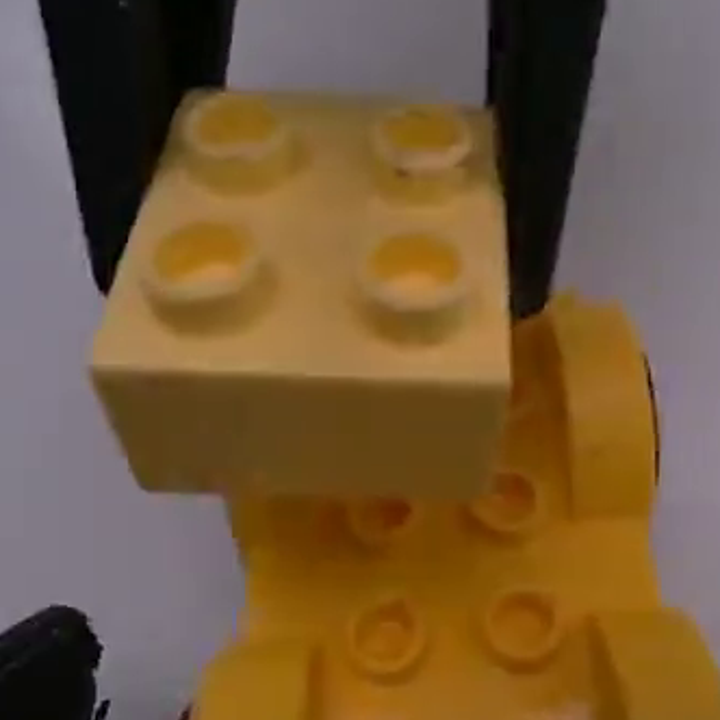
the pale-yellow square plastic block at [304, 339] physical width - 3.1 centimeters
